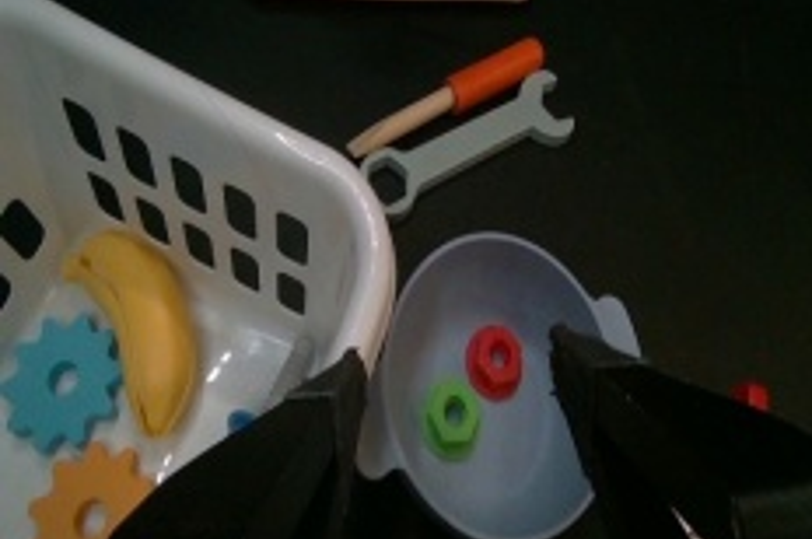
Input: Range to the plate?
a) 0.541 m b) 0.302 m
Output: b
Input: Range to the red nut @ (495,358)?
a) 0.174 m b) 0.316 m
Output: b
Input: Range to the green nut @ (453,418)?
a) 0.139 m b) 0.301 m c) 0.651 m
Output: b
